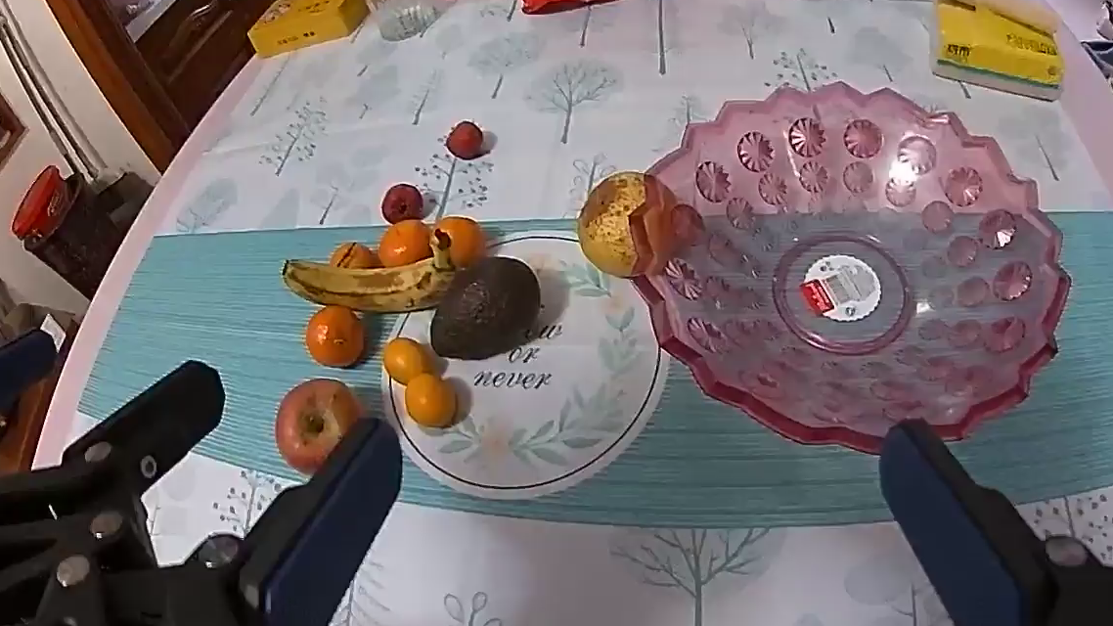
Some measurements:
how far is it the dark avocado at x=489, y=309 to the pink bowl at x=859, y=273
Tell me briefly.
Best guess: 9.8 in.
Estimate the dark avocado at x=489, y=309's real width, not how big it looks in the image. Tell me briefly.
Around 2.7 in across.
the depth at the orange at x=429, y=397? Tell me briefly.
Estimated at 13.9 in.
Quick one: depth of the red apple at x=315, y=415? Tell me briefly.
The red apple at x=315, y=415 sits about 12.7 in away.
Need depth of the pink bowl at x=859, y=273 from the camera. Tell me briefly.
Maybe 15.6 in.
